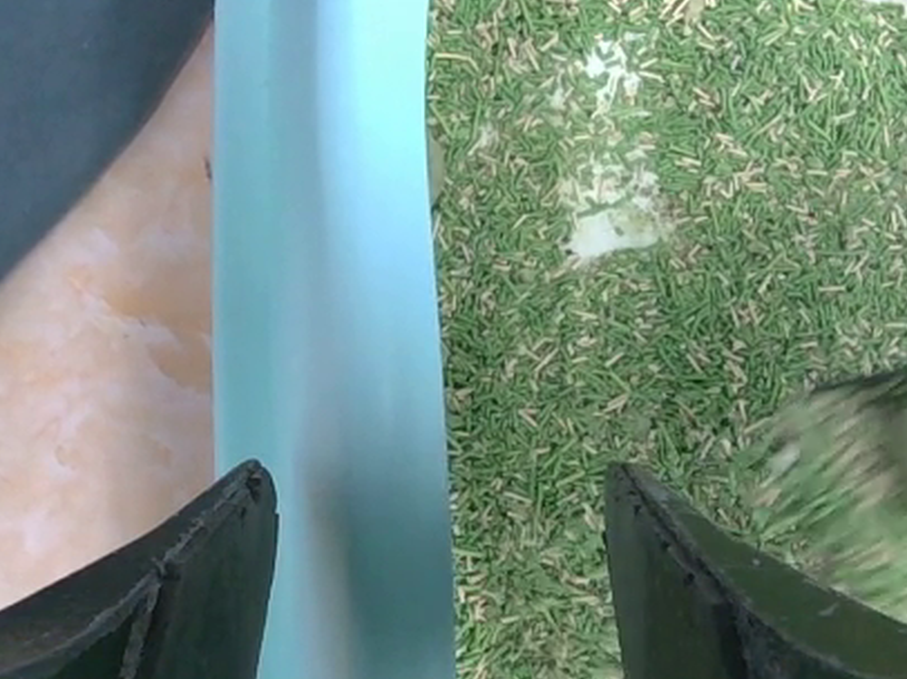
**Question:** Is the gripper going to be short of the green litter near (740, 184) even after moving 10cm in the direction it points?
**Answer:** Yes.

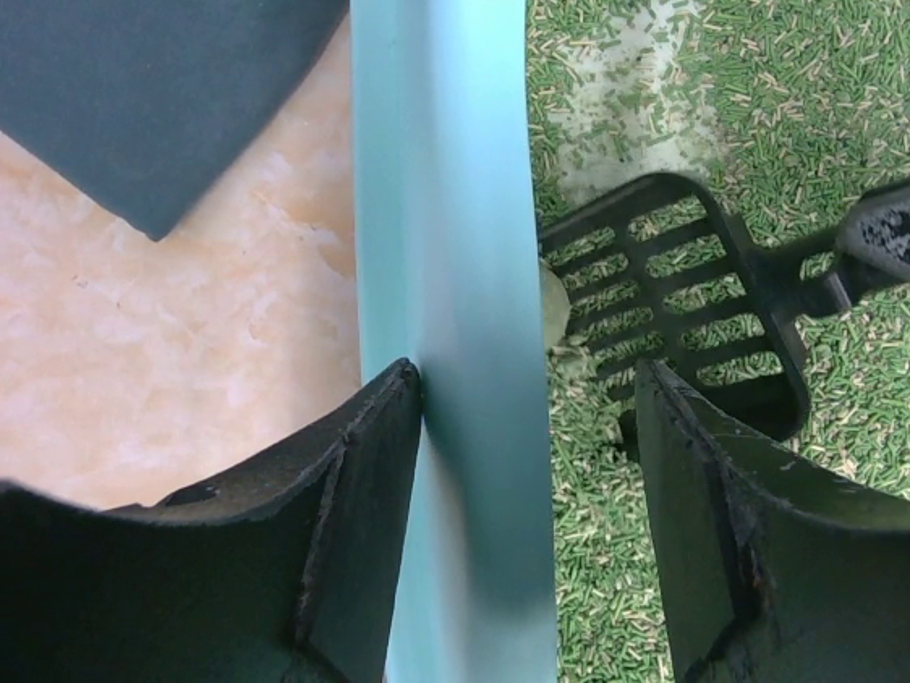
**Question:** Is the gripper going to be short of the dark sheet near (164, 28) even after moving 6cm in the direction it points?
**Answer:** Yes.

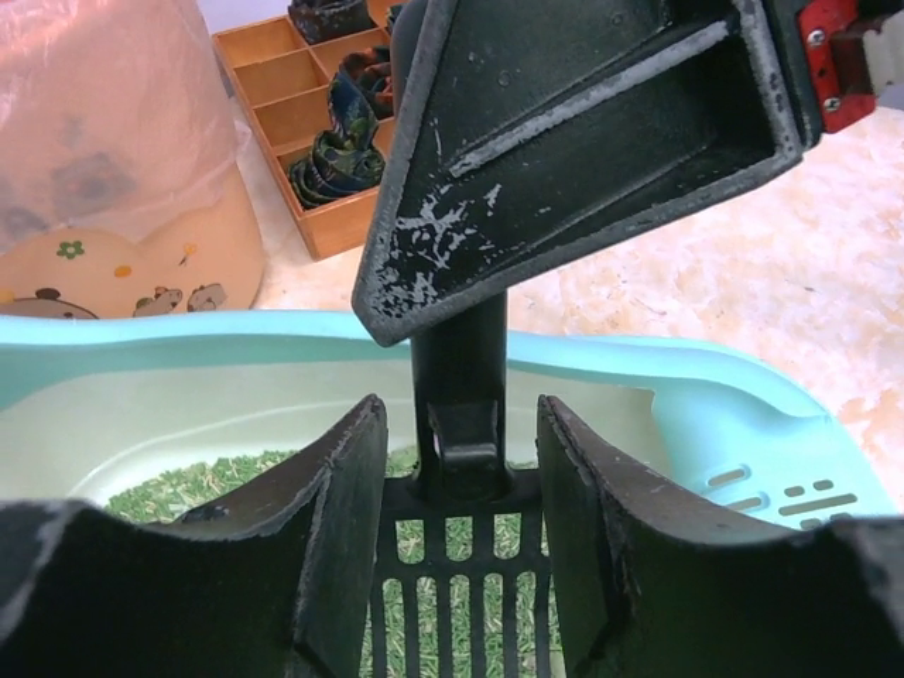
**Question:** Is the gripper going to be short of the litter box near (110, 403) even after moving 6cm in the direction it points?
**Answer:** Yes.

